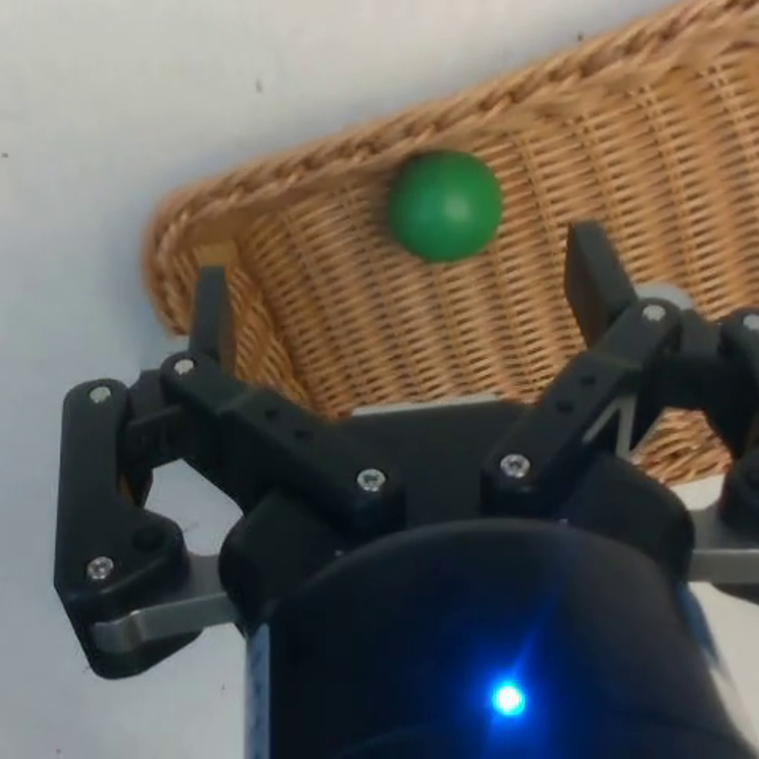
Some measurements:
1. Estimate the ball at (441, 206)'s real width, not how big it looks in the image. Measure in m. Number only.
0.044
